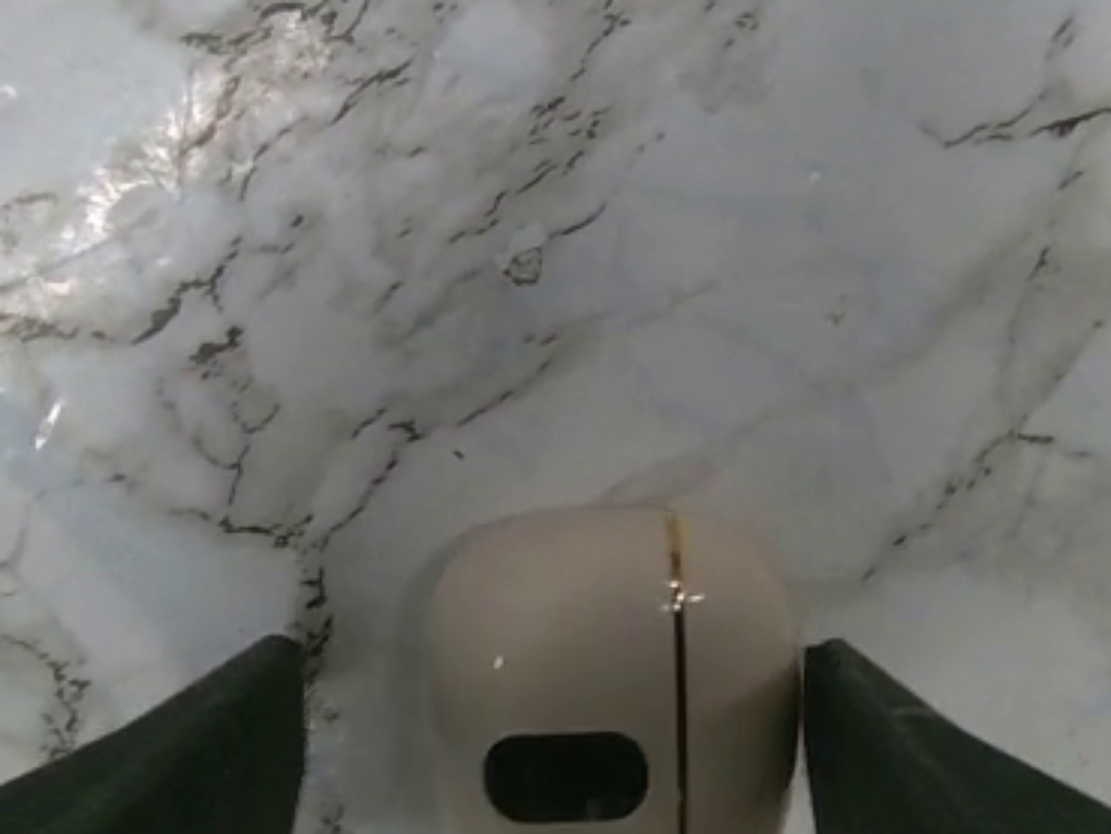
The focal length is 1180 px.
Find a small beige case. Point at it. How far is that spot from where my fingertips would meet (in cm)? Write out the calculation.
Where the fingertips would meet: pixel (553, 663), depth ≈ 14.9 cm
Small beige case: pixel (612, 648), depth ≈ 13.4 cm
Ahead = object depth - fingertip depth = 13.4 - 14.9 = -1.5 cm
Right of the fingertips ≈ 0.7 cm
Down from the fingertips ≈ -0.3 cm
Total distance = sqrt(ahead^2 + right^2 + down^2) = sqrt((-1.5)^2 + 0.7^2 + (-0.3)^2) = 1.7 cm
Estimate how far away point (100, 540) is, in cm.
14.5
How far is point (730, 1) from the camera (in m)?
0.13
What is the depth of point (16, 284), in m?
0.13
